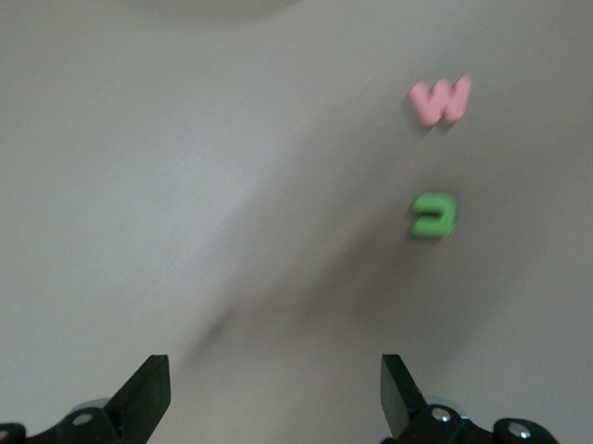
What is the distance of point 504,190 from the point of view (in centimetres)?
22.5

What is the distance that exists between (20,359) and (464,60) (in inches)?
12.91

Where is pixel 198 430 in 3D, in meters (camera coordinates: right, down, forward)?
(-0.064, 0.131, 0.227)

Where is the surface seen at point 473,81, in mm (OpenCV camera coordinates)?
(107, -89, 219)

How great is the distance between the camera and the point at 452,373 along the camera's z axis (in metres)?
0.23

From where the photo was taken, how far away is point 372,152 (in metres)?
0.22

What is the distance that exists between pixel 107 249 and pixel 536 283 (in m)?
0.27

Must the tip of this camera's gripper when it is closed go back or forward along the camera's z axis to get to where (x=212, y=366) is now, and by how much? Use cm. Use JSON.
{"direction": "forward", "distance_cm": 6.0}

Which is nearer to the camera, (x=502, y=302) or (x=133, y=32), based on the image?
(x=133, y=32)

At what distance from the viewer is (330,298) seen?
0.23 meters

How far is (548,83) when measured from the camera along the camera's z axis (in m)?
0.22

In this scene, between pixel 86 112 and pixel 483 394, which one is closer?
pixel 86 112

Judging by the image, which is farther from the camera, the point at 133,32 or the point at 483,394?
the point at 483,394

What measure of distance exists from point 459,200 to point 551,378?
0.14 metres

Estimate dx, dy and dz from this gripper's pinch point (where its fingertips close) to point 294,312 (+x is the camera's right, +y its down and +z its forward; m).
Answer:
(0.007, -0.008, 0.060)

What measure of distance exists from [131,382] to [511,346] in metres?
0.23

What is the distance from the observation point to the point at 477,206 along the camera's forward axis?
225mm

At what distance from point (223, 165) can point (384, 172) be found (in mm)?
98

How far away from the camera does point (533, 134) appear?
22.3 centimetres

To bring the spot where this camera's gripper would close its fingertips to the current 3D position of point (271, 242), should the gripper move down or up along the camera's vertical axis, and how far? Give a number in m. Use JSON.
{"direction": "up", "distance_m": 0.052}

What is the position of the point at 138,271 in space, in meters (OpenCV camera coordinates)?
(-0.098, 0.028, 0.218)

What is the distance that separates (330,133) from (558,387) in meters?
0.23

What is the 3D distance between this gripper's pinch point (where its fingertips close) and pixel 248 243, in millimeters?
79

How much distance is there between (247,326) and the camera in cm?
22.4

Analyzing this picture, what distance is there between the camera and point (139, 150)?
212mm
